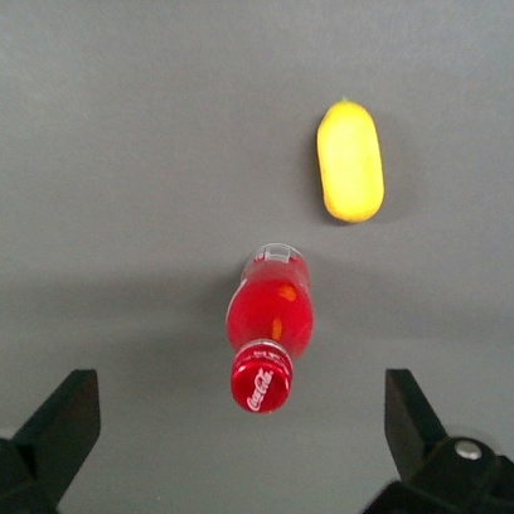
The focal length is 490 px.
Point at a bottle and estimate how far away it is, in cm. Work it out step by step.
Location: (270, 315)
Edges: (226, 331), (313, 324)
Size in the image = sqrt((313 - 226)^2 + (331 - 324)^2) = 87 px
Actual size: about 4.8 cm
Depth = focal length * actual size / size in the image = 490 * 4.8 / 87 = 27.0 cm
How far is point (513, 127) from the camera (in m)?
0.375
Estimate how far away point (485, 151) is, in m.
0.378
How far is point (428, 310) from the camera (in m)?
0.396
